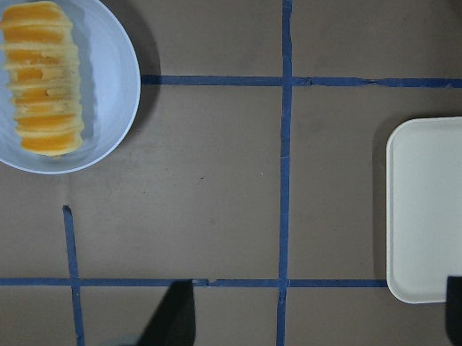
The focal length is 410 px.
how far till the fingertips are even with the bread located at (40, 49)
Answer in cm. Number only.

24.4

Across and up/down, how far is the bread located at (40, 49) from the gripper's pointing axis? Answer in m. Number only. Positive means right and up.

-0.246, 0.115

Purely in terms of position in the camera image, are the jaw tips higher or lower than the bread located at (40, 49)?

lower

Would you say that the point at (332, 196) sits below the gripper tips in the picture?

no

